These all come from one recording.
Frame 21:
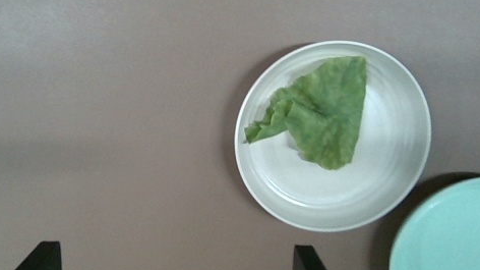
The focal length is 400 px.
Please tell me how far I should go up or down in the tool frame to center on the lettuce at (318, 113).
Should be 4.2 cm up.
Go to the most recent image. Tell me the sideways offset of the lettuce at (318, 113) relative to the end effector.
12.7 cm right, approximately.
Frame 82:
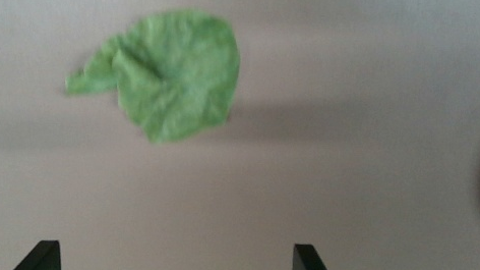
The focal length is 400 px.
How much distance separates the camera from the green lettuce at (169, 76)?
It's roughly 31.7 cm from the lens.
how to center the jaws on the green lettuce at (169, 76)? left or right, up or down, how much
The offset is 1.7 cm left and 7.9 cm up.
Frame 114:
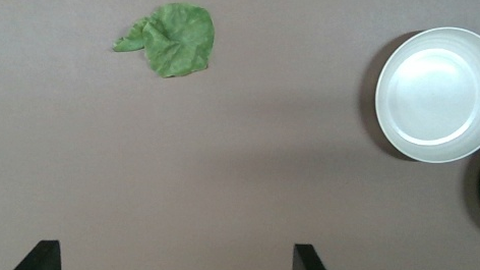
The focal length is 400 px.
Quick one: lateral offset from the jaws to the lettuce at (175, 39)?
It comes to 2.9 cm left.
